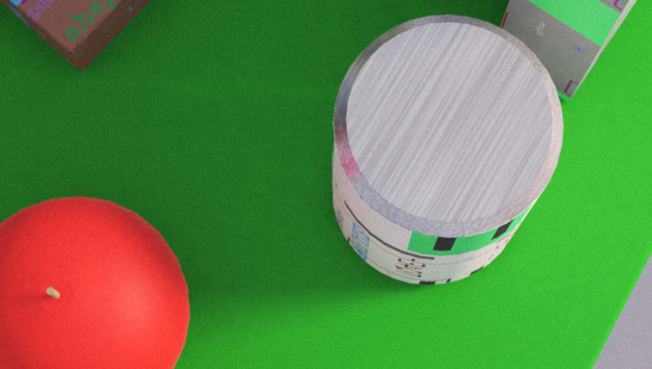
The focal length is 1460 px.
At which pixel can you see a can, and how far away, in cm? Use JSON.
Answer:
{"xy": [441, 146], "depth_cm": 46.4}

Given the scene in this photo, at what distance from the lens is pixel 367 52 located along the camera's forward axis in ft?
1.552

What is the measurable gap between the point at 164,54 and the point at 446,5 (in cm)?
11.6

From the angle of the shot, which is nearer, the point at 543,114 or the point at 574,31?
the point at 543,114

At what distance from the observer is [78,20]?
562 mm

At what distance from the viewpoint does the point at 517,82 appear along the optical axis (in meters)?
0.469

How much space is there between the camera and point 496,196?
0.461 metres

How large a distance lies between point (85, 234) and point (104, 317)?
0.099 ft

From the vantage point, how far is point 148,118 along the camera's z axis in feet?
1.903

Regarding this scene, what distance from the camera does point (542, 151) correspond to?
464 millimetres

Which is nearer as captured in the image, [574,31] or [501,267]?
[574,31]

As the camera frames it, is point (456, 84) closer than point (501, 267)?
Yes

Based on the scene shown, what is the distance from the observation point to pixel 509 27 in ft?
1.798

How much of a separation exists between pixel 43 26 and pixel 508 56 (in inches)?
7.54

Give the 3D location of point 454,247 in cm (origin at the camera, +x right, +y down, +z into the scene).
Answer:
(4.2, 2.1, 48.1)

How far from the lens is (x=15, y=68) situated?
585mm

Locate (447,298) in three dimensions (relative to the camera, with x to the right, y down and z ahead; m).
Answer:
(0.047, 0.044, 0.564)

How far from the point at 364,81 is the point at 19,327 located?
142 mm
